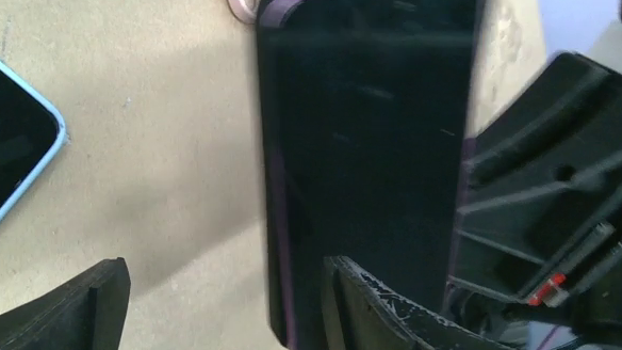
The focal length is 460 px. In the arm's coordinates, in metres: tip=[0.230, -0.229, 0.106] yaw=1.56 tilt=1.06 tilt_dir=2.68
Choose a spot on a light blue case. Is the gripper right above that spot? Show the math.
Light blue case: pixel (44, 156)
Going straight down, the gripper lands at: (110, 250)
Error right in the image: about -0.035 m
Error up in the image: about 0.042 m
Image right, in the arm's axes = (cos(yaw), sin(yaw)) = (cos(1.56), sin(1.56)) = (0.011, 1.000)
Image up, in the arm's axes = (-sin(yaw), cos(yaw)) = (-1.000, 0.011)
Move = error right * image right + error up * image up = -0.035 * (0.011, 1.000) + 0.042 * (-1.000, 0.011) = (-0.042, -0.035) m
Target = tip + move = (0.230, -0.229) + (-0.042, -0.035) = (0.188, -0.264) m
Distance to move = sqrt((-0.042)^2 + (-0.035)^2) = 0.055 m
Lined up (within 0.02 m)? 0.055 >= 0.02, so no
